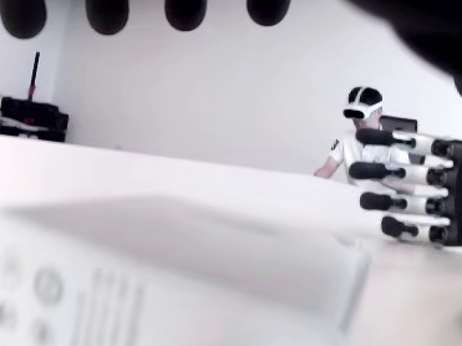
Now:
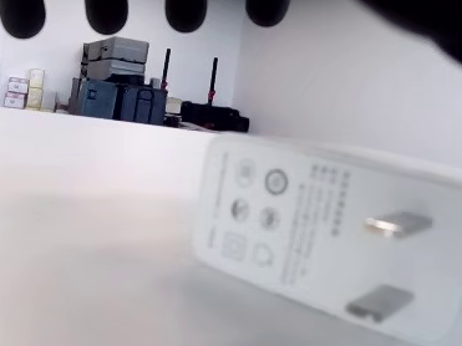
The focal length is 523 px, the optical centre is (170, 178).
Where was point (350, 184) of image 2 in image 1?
[146, 306]
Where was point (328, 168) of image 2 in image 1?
[115, 277]
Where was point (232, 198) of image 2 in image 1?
out of view
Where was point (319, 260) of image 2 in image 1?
out of view
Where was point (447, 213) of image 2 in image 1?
out of view
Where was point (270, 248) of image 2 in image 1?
out of view
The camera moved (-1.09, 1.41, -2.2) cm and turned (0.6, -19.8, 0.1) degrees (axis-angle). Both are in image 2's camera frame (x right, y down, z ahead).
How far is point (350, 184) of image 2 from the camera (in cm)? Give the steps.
Match in image 1: (146, 306)
Lens distortion: too large to triangulate
Estimated depth ~ 7.7 cm
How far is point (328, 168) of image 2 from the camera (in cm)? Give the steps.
Match in image 1: (115, 277)
Lens distortion: too large to triangulate
Estimated depth ~ 8.0 cm
